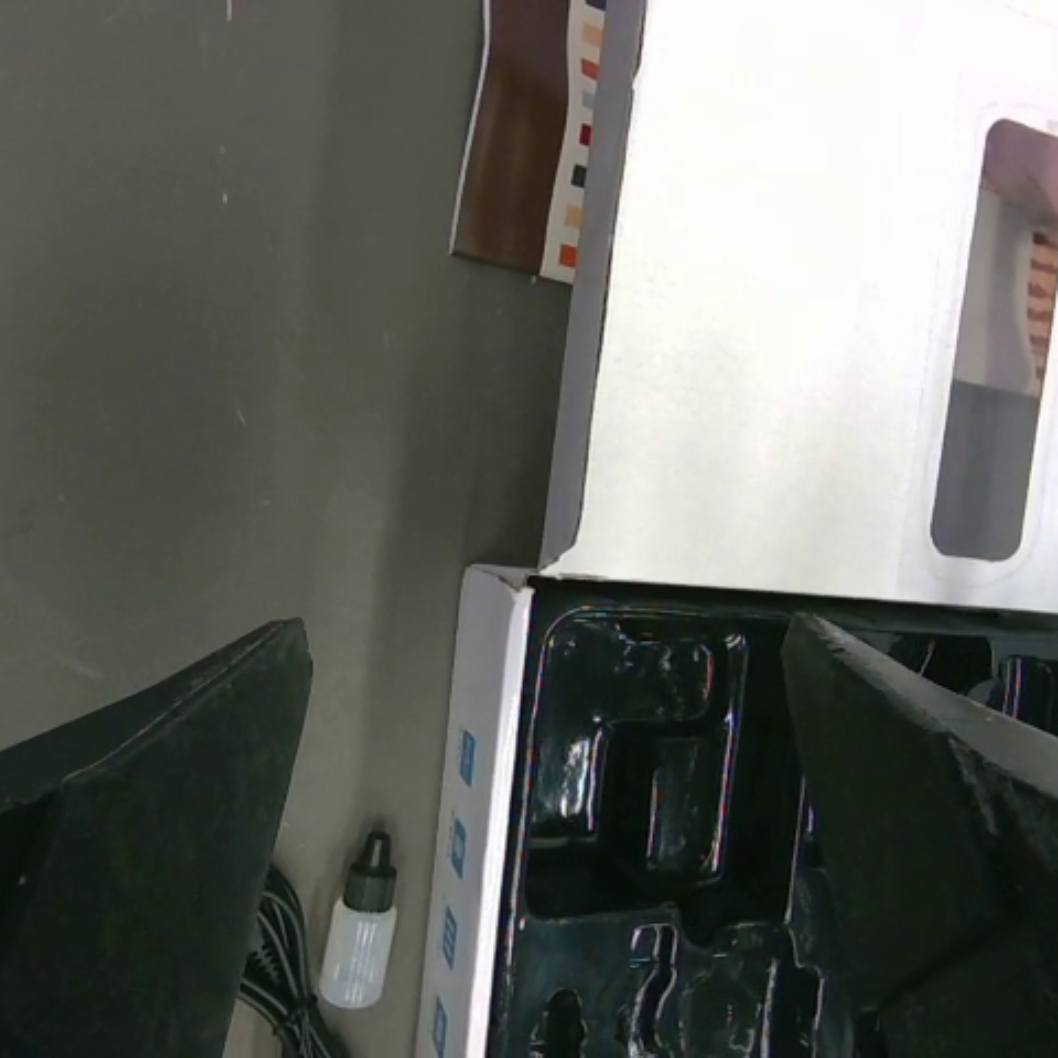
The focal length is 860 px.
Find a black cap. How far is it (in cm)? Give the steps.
Pixel: (371, 878)
Edge pixels: (370, 834), (370, 911)
Span in pixels = 911 - 834 = 77 px
Physical span: about 2.4 cm
Distance from the camera = focal length * physical span / span in pixels = 860 * 2.4 / 77 = 26.8 cm
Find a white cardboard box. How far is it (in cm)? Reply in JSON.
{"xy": [814, 331], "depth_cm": 27.0}
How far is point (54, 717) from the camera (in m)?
0.258
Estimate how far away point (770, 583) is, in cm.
27.3
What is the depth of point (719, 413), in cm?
26.0
